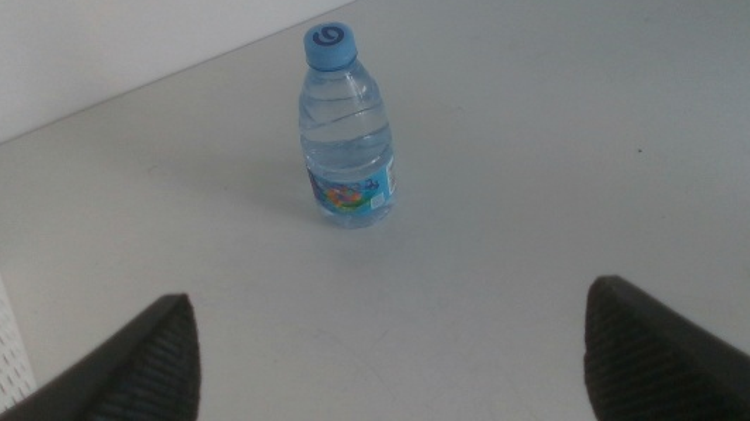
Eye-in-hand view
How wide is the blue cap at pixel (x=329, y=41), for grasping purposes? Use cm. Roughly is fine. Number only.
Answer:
3
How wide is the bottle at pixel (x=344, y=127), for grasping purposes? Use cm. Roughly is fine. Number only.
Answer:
6
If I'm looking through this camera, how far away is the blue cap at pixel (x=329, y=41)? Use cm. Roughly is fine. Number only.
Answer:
38
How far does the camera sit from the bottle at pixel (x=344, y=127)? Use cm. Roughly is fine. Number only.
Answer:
42
